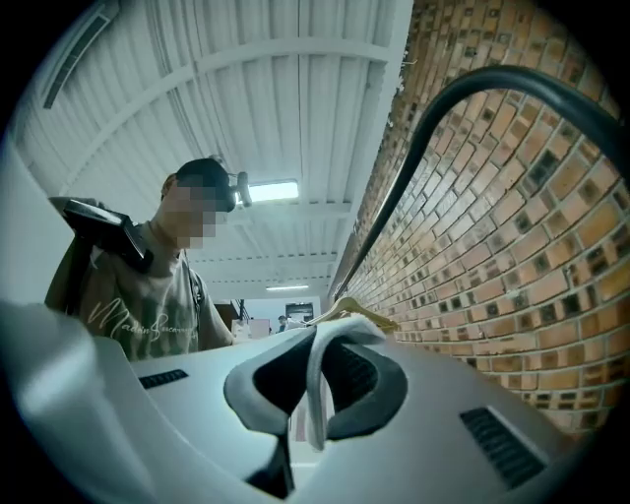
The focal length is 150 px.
depth from camera for point (271, 131)
1.11 m.
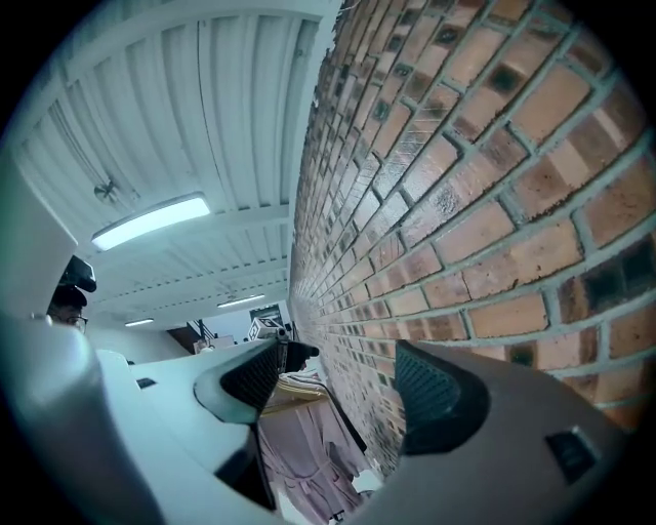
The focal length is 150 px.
depth from camera for point (250, 163)
1.06 m.
